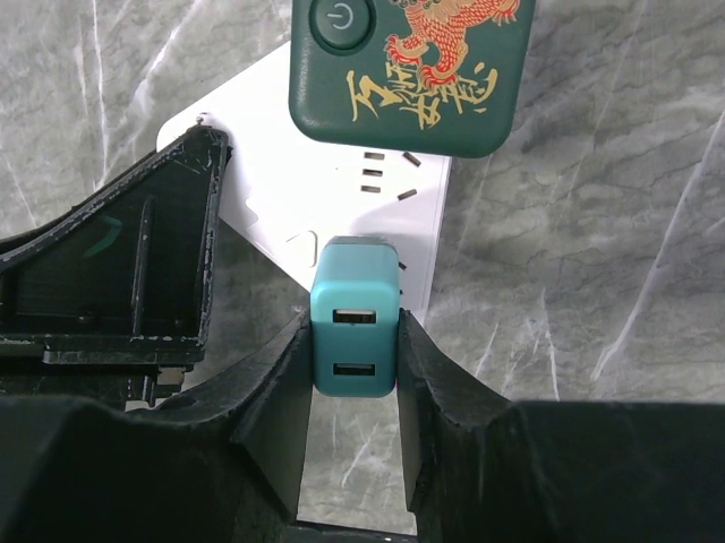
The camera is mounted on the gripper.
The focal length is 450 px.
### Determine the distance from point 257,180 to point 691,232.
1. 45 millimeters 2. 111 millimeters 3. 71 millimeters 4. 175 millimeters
4. 175 millimeters

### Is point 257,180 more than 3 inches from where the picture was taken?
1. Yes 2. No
1. Yes

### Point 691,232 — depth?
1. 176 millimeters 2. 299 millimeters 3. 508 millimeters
1. 176 millimeters

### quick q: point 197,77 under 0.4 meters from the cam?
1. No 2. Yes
2. Yes

